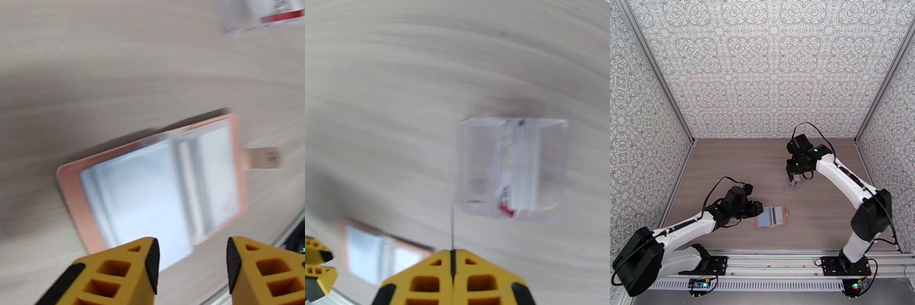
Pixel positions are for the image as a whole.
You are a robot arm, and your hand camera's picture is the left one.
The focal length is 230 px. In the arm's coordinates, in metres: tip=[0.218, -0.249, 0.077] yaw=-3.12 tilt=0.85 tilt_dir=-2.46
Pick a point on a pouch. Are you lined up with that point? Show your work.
Pouch: pixel (264, 3)
Where the gripper would land if lowered vertically: (126, 216)
Gap right in the image ≈ 0.136 m
Gap up in the image ≈ 0.200 m
Image right, in the arm's axes = (cos(yaw), sin(yaw)) = (cos(-3.12), sin(-3.12)) = (-1.000, -0.022)
Image up, in the arm's axes = (-sin(yaw), cos(yaw)) = (0.022, -1.000)
Move = gap right × image right + gap up × image up = 0.136 × (-1.000, -0.022) + 0.200 × (0.022, -1.000) = (-0.132, -0.203) m
Goal = tip + move = (0.218, -0.249) + (-0.132, -0.203) = (0.086, -0.452) m
Length of the move = √((-0.132)² + (-0.203)²) = 0.242 m
Lined up (within 0.02 m)? 0.242 ≥ 0.02, so no
